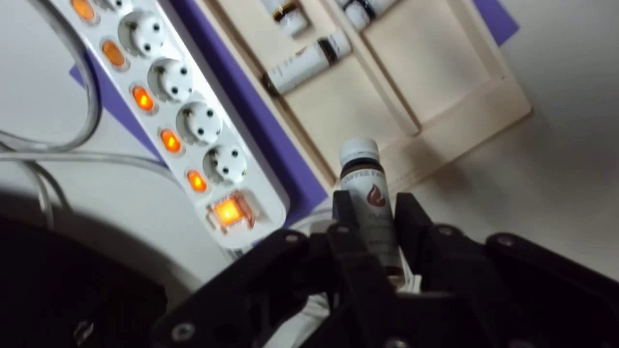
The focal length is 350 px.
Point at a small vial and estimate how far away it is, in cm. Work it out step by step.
Position in the image: (319, 56)
Edges: (266, 88), (347, 39)
Apparent size = √((347 − 266)² + (88 − 39)²) = 95 px
Real size ≈ 8.3 cm
Depth = focal length × real size ÷ apparent size = 350 × 8.3 ÷ 95 = 30.6 cm
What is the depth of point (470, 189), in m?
0.35
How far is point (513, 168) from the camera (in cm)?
34.1
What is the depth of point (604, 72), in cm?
31.6
